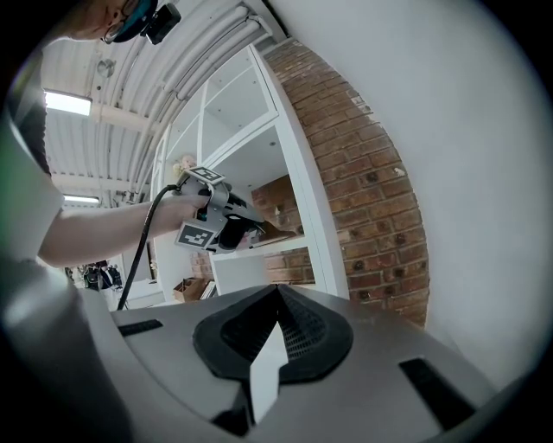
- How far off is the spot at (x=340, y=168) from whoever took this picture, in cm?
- 45.1 centimeters
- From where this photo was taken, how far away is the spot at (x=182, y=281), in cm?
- 69.2 centimeters
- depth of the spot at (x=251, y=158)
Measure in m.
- 0.330 meters
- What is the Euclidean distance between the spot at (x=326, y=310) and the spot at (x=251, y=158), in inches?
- 14.0 inches
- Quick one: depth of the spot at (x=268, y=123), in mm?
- 239 millimeters
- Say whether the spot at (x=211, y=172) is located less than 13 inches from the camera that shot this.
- yes
